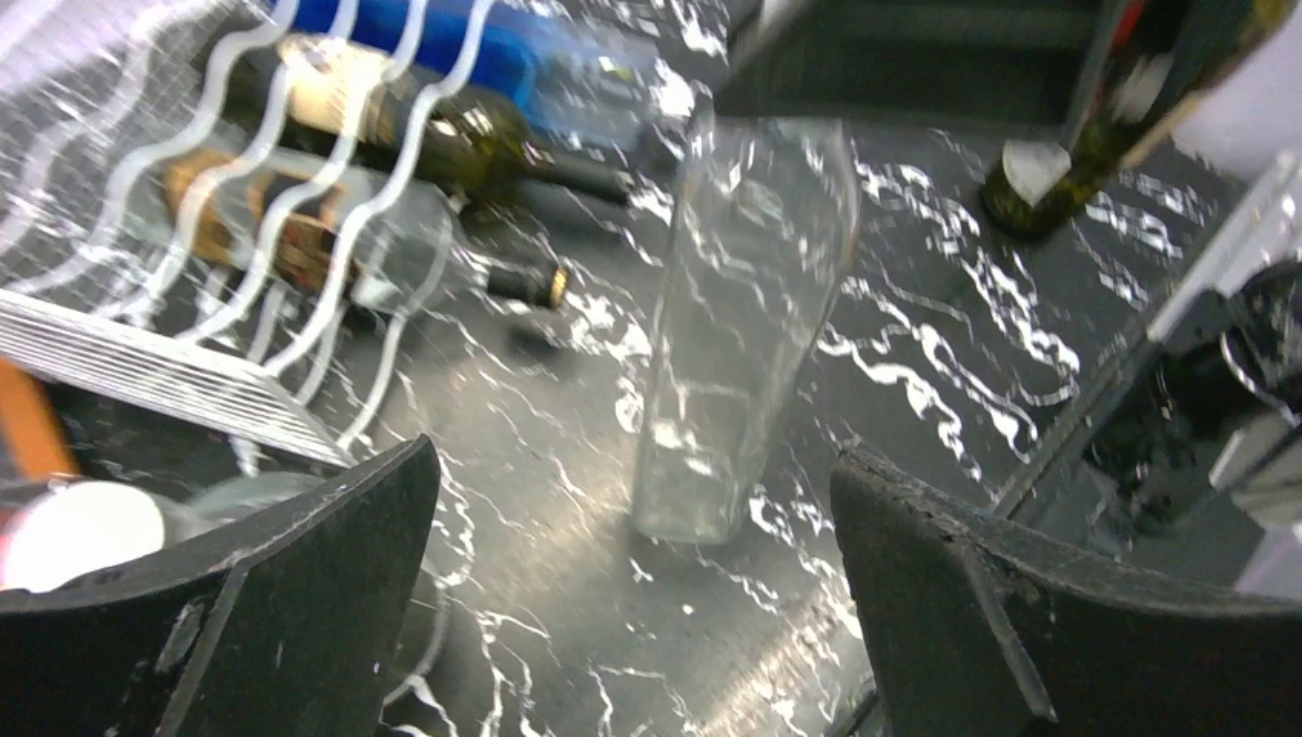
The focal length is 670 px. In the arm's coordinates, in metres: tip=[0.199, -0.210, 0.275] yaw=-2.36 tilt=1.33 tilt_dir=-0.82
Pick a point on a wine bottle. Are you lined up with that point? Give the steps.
Wine bottle: at (481, 149)
Spot straight below the gripper: (587, 603)
Error right in the picture ~ -0.080 m
Error up in the picture ~ 0.274 m
Picture right, in the arm's axes = (cos(yaw), sin(yaw)) = (cos(-2.36), sin(-2.36)) = (-0.710, -0.704)
Picture up, in the arm's axes = (-sin(yaw), cos(yaw)) = (0.704, -0.710)
Move = error right * picture right + error up * picture up = -0.080 * (-0.710, -0.704) + 0.274 * (0.704, -0.710) = (0.250, -0.138) m
New position = tip + move = (0.199, -0.210) + (0.250, -0.138) = (0.449, -0.348) m
Length of the move = sqrt(0.250**2 + (-0.138)**2) = 0.286 m
Lined up (within 0.02 m)? 0.286 >= 0.02, so no
